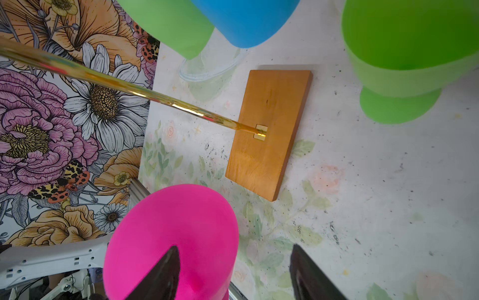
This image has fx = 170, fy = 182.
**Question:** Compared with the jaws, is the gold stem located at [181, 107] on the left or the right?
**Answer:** left

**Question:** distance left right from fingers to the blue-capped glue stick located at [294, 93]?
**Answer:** no blue-capped glue stick visible

